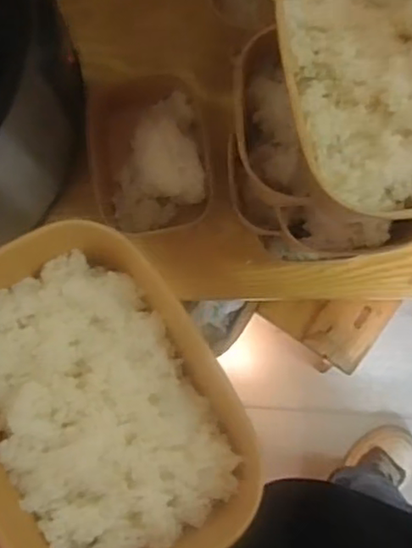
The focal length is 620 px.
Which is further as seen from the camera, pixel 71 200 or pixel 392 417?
pixel 392 417

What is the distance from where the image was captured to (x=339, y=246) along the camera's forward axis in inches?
19.41

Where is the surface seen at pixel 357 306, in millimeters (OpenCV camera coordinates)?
(228, 50, 998)

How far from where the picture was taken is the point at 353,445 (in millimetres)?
1360

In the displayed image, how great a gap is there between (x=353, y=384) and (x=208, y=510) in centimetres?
112.1

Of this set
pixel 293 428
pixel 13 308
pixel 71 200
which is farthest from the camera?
pixel 293 428

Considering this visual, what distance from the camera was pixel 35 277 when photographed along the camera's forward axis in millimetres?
321

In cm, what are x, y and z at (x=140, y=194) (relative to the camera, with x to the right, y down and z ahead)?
(-7.4, -8.7, 67.8)

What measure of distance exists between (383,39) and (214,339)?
65.4cm

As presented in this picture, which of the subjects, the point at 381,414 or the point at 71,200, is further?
the point at 381,414

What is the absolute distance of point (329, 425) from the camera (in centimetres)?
136.1

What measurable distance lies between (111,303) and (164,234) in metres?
0.384

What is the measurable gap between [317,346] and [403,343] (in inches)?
18.25

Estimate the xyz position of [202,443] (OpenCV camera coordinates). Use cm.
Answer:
(-0.3, 8.2, 30.3)

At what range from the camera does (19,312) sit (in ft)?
1.017

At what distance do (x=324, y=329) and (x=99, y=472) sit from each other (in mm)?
739

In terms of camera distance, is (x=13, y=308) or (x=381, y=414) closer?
(x=13, y=308)

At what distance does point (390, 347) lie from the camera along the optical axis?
4.521 ft

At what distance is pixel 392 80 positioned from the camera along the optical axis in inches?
13.67

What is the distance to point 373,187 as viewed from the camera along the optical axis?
351mm

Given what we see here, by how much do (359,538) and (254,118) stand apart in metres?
0.284

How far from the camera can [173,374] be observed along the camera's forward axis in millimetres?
315

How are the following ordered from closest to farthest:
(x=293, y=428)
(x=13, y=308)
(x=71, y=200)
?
(x=13, y=308) < (x=71, y=200) < (x=293, y=428)
